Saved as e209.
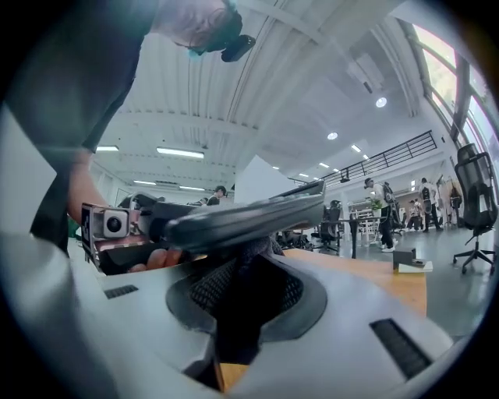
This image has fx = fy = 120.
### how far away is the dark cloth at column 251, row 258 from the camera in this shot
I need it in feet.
0.3 feet

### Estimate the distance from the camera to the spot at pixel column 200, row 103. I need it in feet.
5.5 feet

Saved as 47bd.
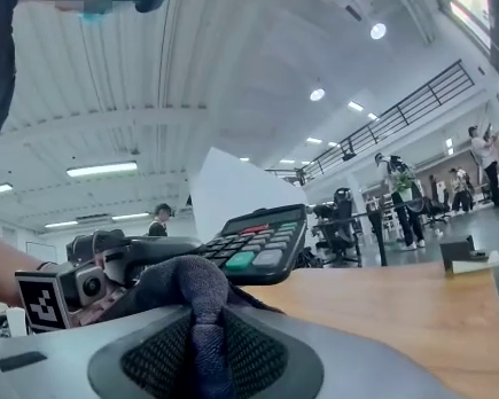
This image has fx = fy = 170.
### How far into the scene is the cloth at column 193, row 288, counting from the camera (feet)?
0.3 feet

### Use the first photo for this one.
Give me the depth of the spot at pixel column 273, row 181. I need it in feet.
14.0 feet

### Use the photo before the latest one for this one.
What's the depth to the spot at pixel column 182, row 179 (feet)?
15.7 feet

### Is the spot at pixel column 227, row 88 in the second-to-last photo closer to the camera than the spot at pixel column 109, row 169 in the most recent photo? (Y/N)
Y

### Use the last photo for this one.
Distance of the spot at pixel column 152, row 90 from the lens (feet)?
5.8 feet

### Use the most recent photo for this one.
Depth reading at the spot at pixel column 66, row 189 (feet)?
8.4 feet

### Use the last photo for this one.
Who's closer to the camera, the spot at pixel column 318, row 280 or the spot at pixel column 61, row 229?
The spot at pixel column 318, row 280

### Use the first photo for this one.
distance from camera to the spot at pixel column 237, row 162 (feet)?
12.3 feet

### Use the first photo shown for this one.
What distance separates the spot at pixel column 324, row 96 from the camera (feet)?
9.4 feet

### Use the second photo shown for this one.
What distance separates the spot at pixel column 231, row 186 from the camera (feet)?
13.3 feet

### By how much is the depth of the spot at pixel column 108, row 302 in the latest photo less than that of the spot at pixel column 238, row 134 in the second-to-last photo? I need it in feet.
7.1 feet

